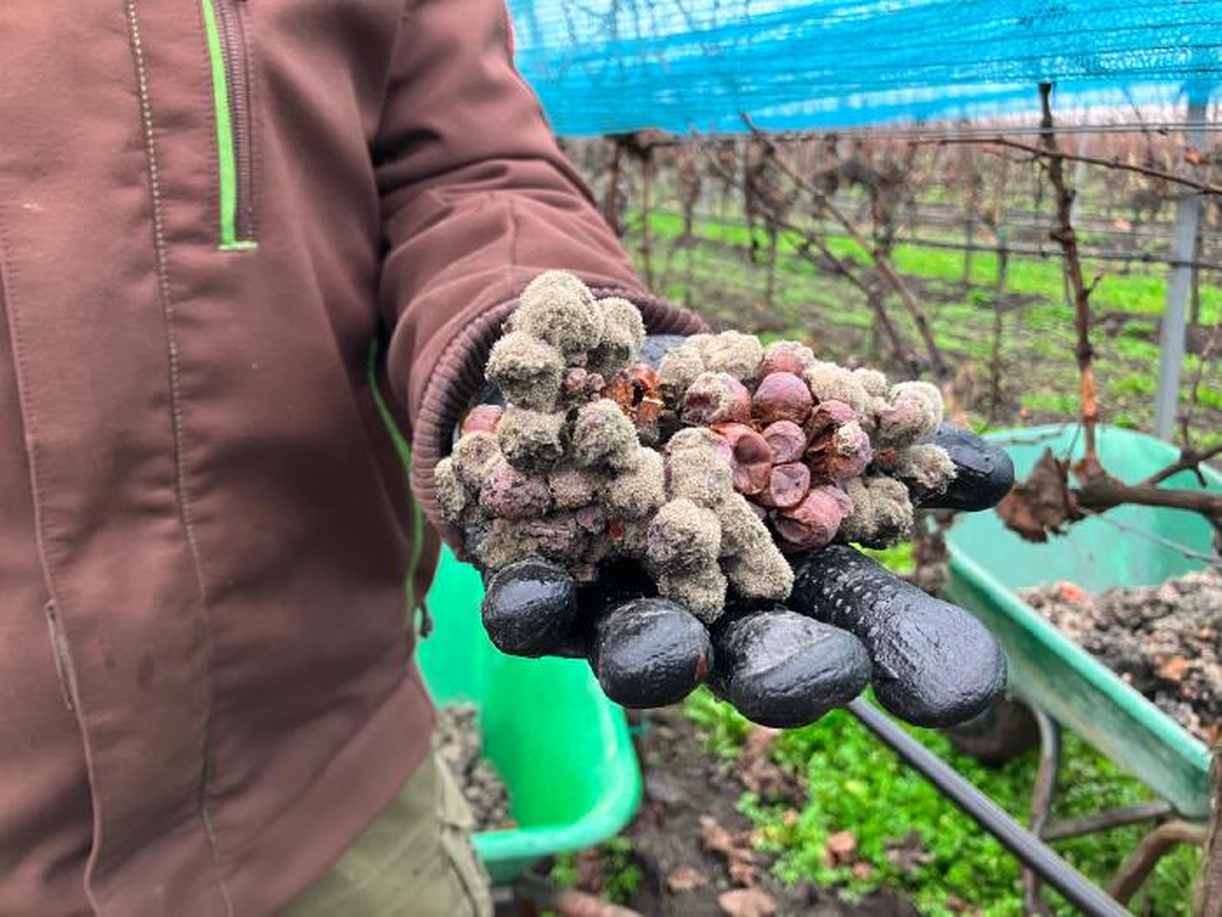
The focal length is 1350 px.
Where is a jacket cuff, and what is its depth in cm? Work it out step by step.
Pixel: (468, 385)
Edge pixels: (412, 448), (632, 290)
Size in pixels = √((632 - 412)² + (448 - 290)²) = 271 px
Real size ≈ 7.0 cm
Depth = focal length · real size / size in pixels = 1350 · 7.0 / 271 = 34.9 cm
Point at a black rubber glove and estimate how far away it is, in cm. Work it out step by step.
Pixel: (770, 643)
Edge pixels: (493, 638), (974, 622)
Size in pixels = √((974 - 493)² + (638 - 622)²) = 481 px
Real size ≈ 10.5 cm
Depth = focal length · real size / size in pixels = 1350 · 10.5 / 481 = 29.5 cm
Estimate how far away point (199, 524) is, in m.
0.374
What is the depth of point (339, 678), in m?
0.420
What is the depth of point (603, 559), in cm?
31.8
